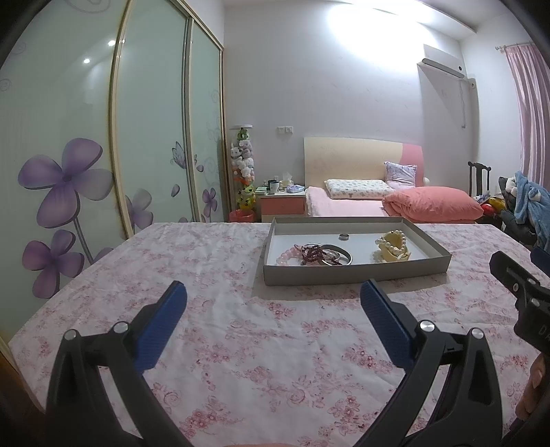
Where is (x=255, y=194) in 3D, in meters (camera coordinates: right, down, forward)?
(-0.186, -0.298, 2.087)

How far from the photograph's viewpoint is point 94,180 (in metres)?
0.608

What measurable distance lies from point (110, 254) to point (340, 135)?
2317 millimetres

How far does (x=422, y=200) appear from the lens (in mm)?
1102

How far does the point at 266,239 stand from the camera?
0.457 meters

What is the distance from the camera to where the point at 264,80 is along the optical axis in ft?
6.483

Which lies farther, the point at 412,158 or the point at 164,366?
the point at 412,158

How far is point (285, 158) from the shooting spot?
2265 millimetres

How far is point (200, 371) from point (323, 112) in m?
2.416

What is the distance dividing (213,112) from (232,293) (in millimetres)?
2090

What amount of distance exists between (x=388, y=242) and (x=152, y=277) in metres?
0.438

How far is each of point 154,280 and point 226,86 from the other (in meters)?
2.433

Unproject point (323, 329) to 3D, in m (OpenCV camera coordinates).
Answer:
(0.056, 0.120, 0.217)

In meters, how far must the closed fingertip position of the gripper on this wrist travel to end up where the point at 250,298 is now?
0.163

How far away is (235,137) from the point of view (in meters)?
2.101

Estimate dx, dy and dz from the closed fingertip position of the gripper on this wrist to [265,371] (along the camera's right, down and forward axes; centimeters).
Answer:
(-0.9, 10.7, 3.8)

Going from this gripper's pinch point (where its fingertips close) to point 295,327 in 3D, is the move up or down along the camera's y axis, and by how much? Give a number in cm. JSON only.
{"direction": "down", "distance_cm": 8.5}

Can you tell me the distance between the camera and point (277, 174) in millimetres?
2330

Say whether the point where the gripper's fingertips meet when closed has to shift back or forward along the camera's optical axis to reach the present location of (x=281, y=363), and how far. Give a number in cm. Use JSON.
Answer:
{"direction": "forward", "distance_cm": 4.6}

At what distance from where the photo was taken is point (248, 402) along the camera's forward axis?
134mm

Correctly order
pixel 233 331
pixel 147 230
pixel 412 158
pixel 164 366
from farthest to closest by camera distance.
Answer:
pixel 412 158 → pixel 147 230 → pixel 233 331 → pixel 164 366

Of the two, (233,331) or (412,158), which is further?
(412,158)

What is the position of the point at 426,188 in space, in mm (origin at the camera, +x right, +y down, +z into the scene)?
(1136, -270, 1266)

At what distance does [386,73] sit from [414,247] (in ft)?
8.389

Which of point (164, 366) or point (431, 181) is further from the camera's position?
point (431, 181)

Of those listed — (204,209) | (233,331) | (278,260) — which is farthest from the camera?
(204,209)

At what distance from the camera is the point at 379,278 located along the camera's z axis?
0.286 meters
